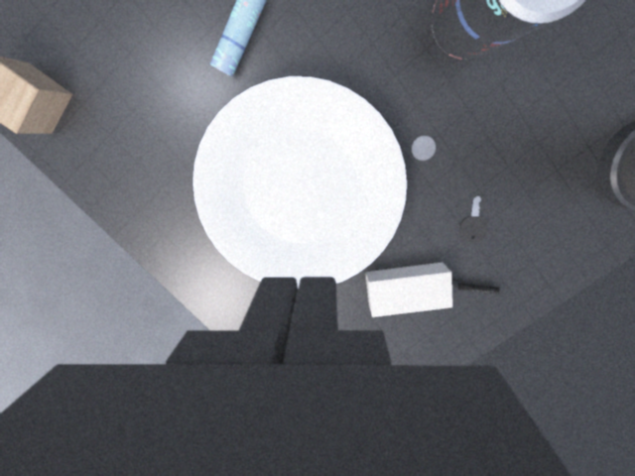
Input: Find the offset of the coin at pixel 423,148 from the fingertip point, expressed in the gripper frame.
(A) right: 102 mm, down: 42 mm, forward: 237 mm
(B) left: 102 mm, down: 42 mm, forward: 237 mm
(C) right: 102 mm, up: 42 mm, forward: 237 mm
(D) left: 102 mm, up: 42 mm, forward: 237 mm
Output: (C) right: 102 mm, up: 42 mm, forward: 237 mm
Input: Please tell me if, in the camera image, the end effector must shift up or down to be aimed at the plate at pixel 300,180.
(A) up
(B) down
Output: (A) up
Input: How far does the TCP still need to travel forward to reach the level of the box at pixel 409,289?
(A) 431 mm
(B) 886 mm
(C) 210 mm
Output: (C) 210 mm
